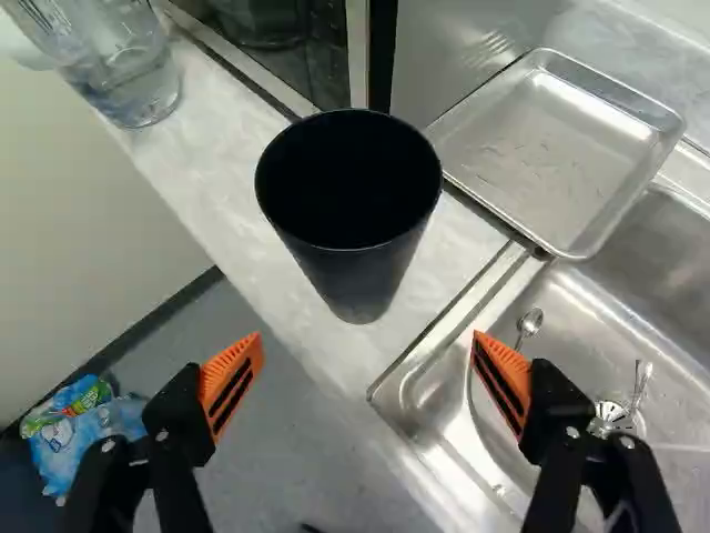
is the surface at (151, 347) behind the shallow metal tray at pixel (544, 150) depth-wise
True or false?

true

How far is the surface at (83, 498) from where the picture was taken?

7.9 centimeters

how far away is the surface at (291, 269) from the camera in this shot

28.4 centimeters

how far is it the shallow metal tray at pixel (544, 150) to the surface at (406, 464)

40.5 centimeters

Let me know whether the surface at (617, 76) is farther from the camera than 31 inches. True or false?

false

